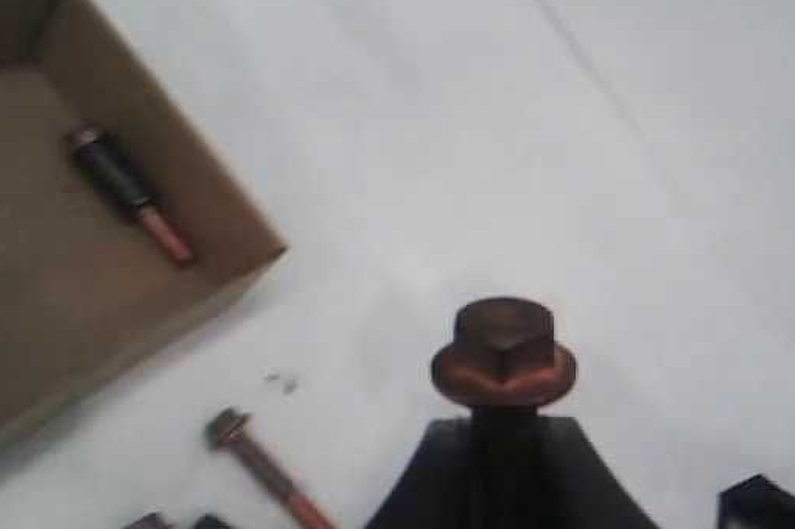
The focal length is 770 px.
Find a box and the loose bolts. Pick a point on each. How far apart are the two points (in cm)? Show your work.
Box: at (226, 215), depth ≈ 37.8 cm
Loose bolts: at (269, 472), depth ≈ 36.5 cm
Difference across the image ≈ 12.5 cm
Depth difference = 37.8 − 36.5 = 1.3 cm
Total distance = √(difference across the image² + depth difference²) = √(12.5² + 1.3²) = 12.6 cm
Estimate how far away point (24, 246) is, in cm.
34.9
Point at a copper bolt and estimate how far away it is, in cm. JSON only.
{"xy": [503, 355], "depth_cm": 9.6}
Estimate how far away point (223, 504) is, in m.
0.349
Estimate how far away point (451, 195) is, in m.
0.643
